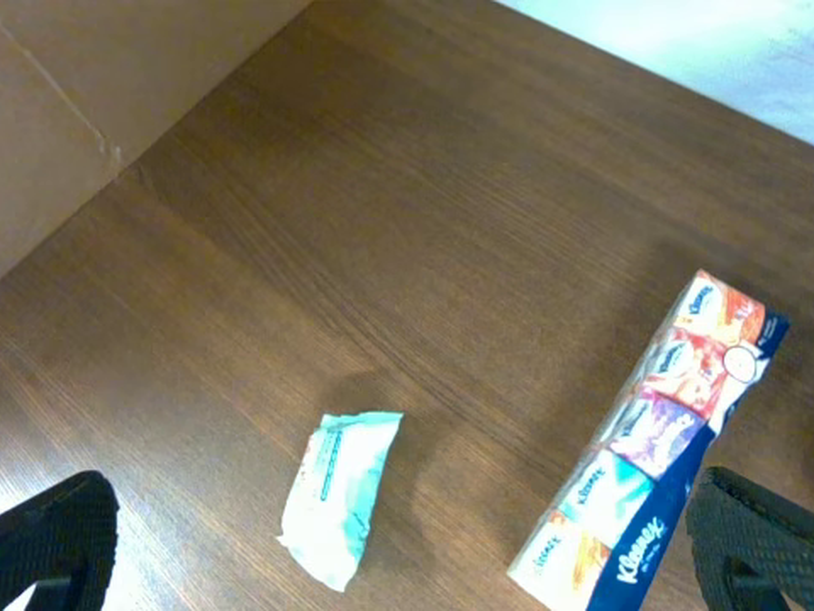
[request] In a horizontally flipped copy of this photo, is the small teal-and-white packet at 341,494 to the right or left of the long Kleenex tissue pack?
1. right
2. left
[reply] 1
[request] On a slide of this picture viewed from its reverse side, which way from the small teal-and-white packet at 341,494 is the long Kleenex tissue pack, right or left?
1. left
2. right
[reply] 1
